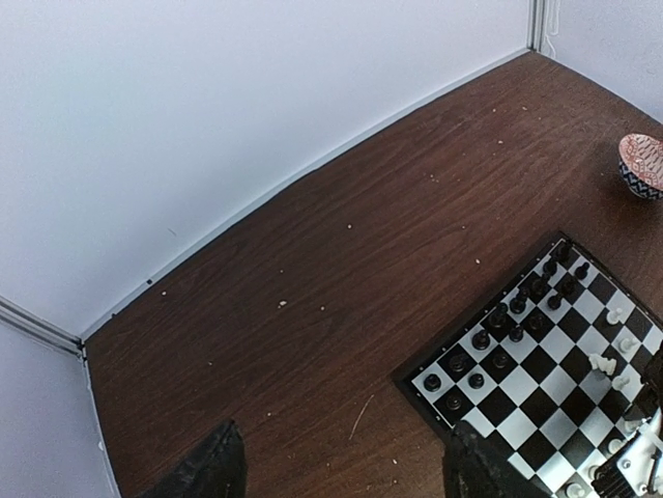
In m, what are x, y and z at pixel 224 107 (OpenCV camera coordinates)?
(-0.160, -0.207, 0.430)

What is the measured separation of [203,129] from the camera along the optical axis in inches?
17.15

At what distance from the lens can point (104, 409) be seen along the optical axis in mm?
426

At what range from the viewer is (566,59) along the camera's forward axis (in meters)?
0.61

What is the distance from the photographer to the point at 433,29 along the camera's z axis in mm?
508

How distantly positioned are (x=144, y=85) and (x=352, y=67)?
309mm

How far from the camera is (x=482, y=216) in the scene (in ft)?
1.44

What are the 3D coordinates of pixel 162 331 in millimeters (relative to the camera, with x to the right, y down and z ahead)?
(-270, 109, 472)

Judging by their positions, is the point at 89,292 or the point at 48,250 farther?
the point at 89,292

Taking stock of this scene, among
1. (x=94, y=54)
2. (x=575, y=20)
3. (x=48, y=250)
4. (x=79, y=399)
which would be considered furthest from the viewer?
(x=575, y=20)

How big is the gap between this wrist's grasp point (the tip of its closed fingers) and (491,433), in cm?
27.5

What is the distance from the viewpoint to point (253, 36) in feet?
1.25

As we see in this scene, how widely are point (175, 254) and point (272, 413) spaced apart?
323 millimetres

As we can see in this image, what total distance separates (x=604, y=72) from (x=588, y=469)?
29.92 inches

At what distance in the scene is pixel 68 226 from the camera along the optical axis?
1.305 feet

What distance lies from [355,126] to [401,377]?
42.0 cm

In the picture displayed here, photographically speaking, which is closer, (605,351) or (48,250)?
(605,351)

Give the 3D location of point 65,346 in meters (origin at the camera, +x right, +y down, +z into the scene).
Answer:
(-0.508, 0.160, 0.493)

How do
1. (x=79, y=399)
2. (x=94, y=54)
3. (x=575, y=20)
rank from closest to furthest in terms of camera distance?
(x=94, y=54) → (x=79, y=399) → (x=575, y=20)

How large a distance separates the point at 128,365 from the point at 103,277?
15.3cm

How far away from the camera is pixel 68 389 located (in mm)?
445

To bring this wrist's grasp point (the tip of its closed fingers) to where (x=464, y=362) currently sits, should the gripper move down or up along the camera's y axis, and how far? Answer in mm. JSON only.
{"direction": "down", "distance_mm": 53}

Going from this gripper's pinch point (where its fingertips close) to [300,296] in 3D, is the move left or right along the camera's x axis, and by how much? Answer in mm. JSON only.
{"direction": "left", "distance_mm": 53}

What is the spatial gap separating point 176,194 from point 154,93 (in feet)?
0.53

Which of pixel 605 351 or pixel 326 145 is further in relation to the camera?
pixel 326 145

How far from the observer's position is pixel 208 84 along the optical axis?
395mm

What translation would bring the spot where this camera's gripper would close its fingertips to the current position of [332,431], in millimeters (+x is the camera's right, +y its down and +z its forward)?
(-11, 134, 256)
